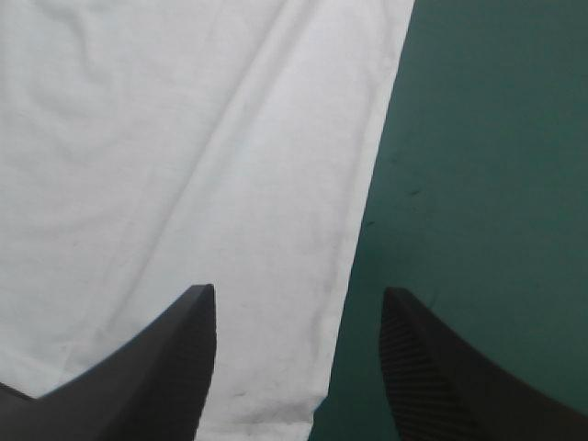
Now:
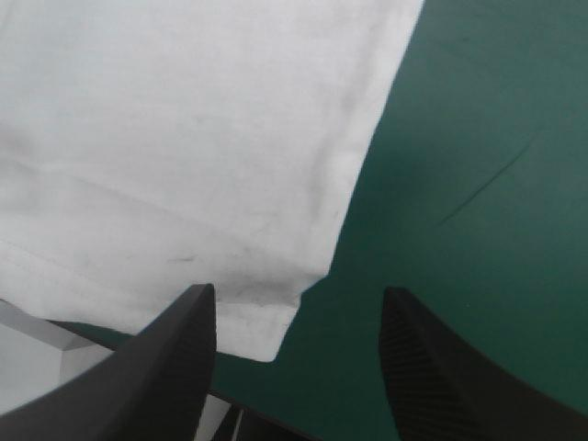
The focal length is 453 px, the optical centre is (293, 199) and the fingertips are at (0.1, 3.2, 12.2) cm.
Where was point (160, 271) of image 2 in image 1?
[225, 404]
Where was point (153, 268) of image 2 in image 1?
[221, 403]
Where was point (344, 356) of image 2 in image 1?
out of view
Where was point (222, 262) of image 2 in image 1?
[262, 393]
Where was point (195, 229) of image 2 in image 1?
[244, 373]
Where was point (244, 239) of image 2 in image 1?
[274, 377]
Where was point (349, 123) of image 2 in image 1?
[329, 300]
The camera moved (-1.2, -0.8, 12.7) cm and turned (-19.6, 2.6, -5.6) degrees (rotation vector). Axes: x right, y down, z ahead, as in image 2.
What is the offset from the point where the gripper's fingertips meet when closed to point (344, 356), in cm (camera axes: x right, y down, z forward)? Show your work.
In image 1: out of view, so can't triangulate
Depth ≈ 18.6 cm
Right of the camera = (x - centre x) · depth / focal length = (344 - 293) · 18.6 / 453 = 2.1 cm
Down from the camera = (y - centre y) · depth / focal length = (356 - 199) · 18.6 / 453 = 6.4 cm
From the fingertips = (right, down, depth) - fingertips = (2.1, 6.4, 18.6) - (0.1, 3.2, 12.2) = (2.0, 3.2, 6.4) cm
Between the fingers? no
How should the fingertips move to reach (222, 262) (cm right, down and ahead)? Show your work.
In image 1: (262, 393)
Lens distortion: small
With the camera's turn undone = (262, 393) rotated by (19.6, -2.6, 5.6) degrees = (234, 224)
Shift in y = 224 - 262 = -38 px
Pixels from centre = 224 - 199 = 25 px
Depth = (focal length · move down - pixels from centre · move ahead) / shift = (453 · (-0.8) - 25 · 12.7) / (-38) = (-362.4 - 317.5) / (-38) = -679.9 / (-38) = 17.9 cm
Right of the camera = (x - centre x) · depth / focal length = (222 - 293) · 17.9 / 453 = -2.8 cm
Down from the camera = (y - centre y) · depth / focal length = (262 - 199) · 17.9 / 453 = 2.5 cm
From the fingertips = (right, down, depth) - fingertips = (-2.8, 2.5, 17.9) - (0.1, 3.2, 12.2) = (-2.9, -0.7, 5.7) cm
Between the fingers? no
